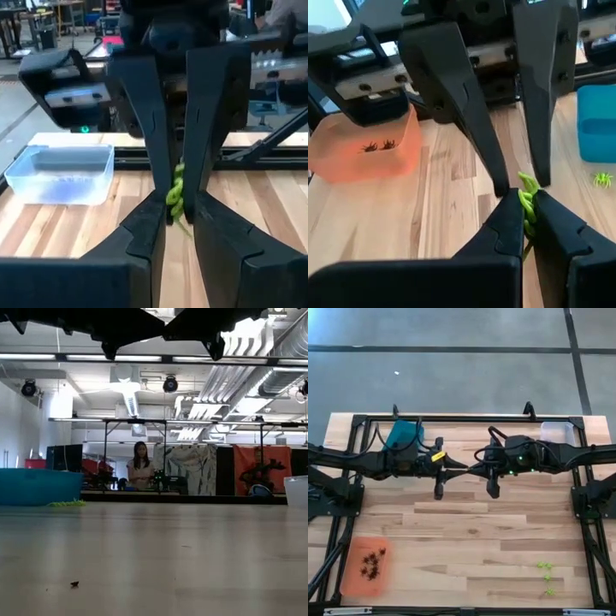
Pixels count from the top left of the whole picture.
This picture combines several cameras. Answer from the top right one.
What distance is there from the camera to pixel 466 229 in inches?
15.78

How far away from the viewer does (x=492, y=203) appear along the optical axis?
0.420 metres

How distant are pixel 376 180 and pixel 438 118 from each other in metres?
0.388

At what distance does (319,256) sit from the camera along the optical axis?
0.437 m

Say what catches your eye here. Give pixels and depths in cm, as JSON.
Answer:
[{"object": "lime green spiky plastic trinket", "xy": [527, 206], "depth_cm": 8.8}]

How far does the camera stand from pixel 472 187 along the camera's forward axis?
0.450m

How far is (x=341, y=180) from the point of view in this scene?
1.743 ft

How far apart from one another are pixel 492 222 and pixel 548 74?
71 mm

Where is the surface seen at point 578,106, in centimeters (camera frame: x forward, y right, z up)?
(43.1, 19.1, 7.8)

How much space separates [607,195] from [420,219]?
28.0 cm

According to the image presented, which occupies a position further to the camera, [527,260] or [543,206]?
[527,260]

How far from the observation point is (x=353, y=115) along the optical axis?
6.89 inches

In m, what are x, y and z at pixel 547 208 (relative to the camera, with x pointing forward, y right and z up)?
(0.084, 0.027, -0.017)

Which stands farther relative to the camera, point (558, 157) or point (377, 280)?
point (558, 157)

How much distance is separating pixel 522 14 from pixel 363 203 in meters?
0.438

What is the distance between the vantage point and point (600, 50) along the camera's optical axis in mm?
163

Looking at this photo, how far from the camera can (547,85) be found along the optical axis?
0.369 feet

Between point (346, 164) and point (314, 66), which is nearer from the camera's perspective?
point (314, 66)
